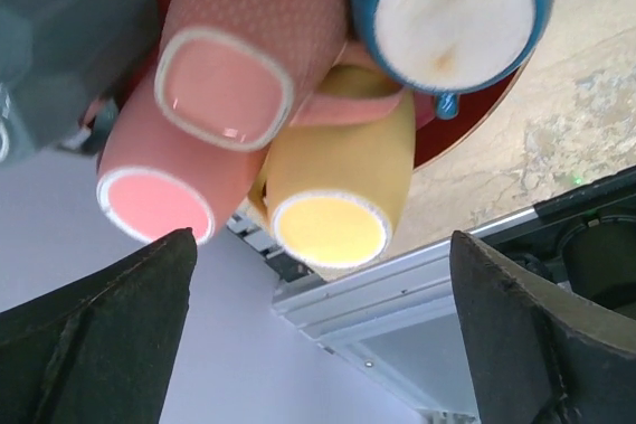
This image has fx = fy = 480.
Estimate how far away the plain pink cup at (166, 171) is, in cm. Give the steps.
Real span ~ 6.5 cm
Opposite edges: (111, 133), (230, 215)
Apparent span = sqrt((230 - 111)**2 + (215 - 133)**2) = 145 px
Depth = focal length * real span / apparent span = 480 * 6.5 / 145 = 21.5 cm
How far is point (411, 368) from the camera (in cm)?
51.9
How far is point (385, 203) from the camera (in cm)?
21.9
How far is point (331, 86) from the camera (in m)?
0.22
